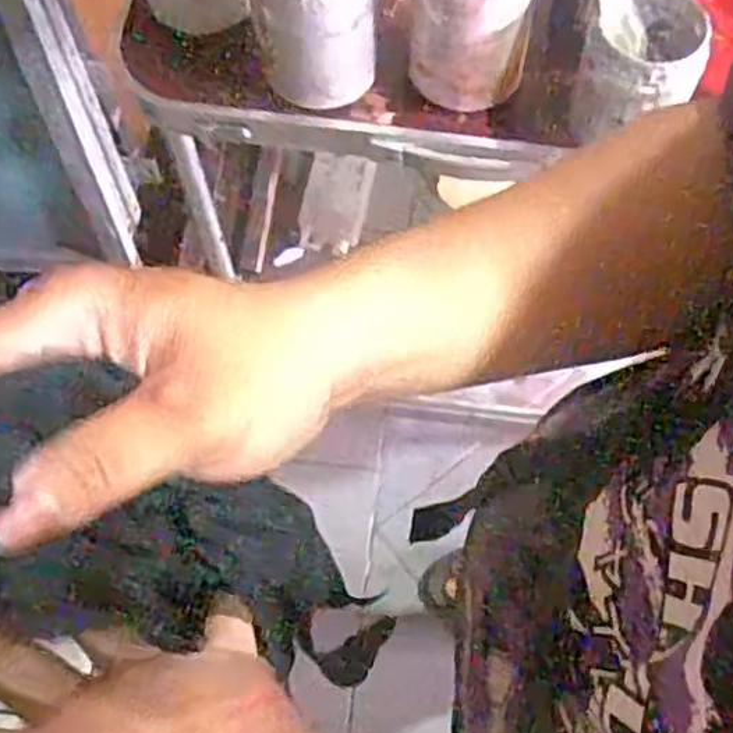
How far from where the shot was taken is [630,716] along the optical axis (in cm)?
22.0

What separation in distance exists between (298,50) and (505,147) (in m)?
0.168

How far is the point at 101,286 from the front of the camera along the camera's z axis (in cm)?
22.4

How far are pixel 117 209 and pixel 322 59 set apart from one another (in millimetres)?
607

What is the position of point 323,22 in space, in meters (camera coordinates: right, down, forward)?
(-0.027, -0.236, 0.615)

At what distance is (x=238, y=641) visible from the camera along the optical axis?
23.7cm

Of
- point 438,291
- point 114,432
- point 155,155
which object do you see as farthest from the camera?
point 155,155

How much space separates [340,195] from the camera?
135.1 cm

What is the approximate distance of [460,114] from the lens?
67.6 centimetres

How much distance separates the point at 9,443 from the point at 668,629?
177 mm

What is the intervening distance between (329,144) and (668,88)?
257 mm

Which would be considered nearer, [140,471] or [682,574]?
[140,471]

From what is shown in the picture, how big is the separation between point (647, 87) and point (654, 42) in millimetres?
78

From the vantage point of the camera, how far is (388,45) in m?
0.719

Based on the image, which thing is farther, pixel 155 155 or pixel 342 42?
pixel 155 155

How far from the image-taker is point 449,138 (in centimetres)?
67.3

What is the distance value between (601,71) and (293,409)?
463mm

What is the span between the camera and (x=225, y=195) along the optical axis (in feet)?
4.311

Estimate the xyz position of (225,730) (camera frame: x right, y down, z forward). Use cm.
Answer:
(-3.5, 9.2, 21.5)

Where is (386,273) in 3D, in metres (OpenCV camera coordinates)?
(0.007, -0.028, 0.269)

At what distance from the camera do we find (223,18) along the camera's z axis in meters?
0.650

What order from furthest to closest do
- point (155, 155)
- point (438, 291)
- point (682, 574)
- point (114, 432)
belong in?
point (155, 155)
point (438, 291)
point (682, 574)
point (114, 432)
